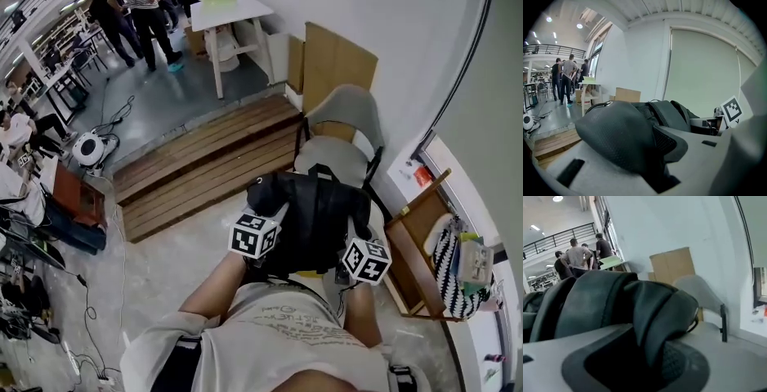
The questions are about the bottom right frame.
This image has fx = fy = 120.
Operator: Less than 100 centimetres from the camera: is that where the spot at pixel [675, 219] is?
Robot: yes
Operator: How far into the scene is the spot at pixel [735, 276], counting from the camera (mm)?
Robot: 588 millimetres
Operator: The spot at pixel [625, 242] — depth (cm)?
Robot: 208.6 centimetres
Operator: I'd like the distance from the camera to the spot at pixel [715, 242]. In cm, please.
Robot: 60.2 centimetres
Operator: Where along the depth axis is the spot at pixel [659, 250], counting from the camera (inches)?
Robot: 46.5 inches
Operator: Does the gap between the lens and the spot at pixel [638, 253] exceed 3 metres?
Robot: no
